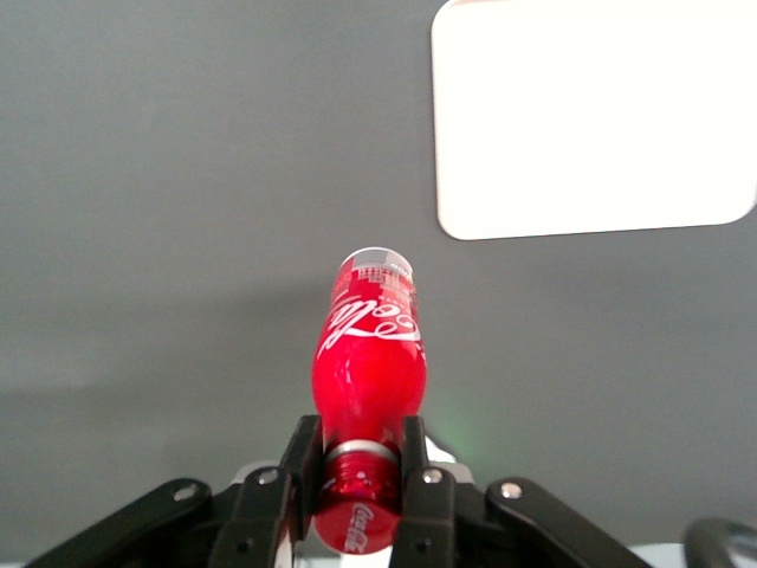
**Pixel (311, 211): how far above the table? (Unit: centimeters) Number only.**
0.0

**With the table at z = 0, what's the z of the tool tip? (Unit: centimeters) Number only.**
42.8

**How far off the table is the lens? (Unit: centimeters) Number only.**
55.5

